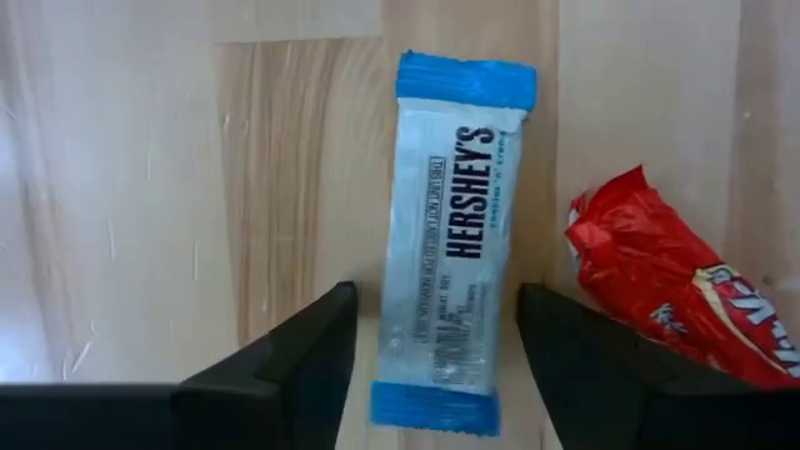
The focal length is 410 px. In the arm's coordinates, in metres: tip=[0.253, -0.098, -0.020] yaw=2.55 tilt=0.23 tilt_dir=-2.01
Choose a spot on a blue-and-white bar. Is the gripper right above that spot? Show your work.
Blue-and-white bar: pixel (453, 238)
Where the gripper would land: (441, 299)
Gap right in the picture ≈ 0.002 m
Gap up in the picture ≈ 0.019 m
Picture right, in the arm's axes = (cos(yaw), sin(yaw)) = (cos(2.55), sin(2.55)) = (-0.830, 0.558)
Picture up, in the arm's axes = (-sin(yaw), cos(yaw)) = (-0.558, -0.830)
Move = gap right · picture right + gap up · picture up = 0.002 · (-0.830, 0.558) + 0.019 · (-0.558, -0.830) = (-0.012, -0.015) m
New position = tip + move = (0.253, -0.098) + (-0.012, -0.015) = (0.241, -0.113) m
Distance to move = √((-0.012)² + (-0.015)²) = 0.019 m
Lined up (within 0.02 m)? 0.019 < 0.02, so yes
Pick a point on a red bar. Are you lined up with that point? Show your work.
Red bar: pixel (668, 294)
Where the gripper would land: (441, 299)
Gap right in the picture ≈ 0.048 m
Gap up in the picture ≈ 0.007 m
Picture right, in the arm's axes = (cos(yaw), sin(yaw)) = (cos(2.55), sin(2.55)) = (-0.830, 0.558)
Picture up, in the arm's axes = (-sin(yaw), cos(yaw)) = (-0.558, -0.830)
Move = gap right · picture right + gap up · picture up = 0.048 · (-0.830, 0.558) + 0.007 · (-0.558, -0.830) = (-0.044, 0.021) m
New position = tip + move = (0.253, -0.098) + (-0.044, 0.021) = (0.209, -0.077) m
Distance to move = √((-0.044)² + 0.021²) = 0.049 m
Lined up (within 0.02 m)? 0.049 ≥ 0.02, so no
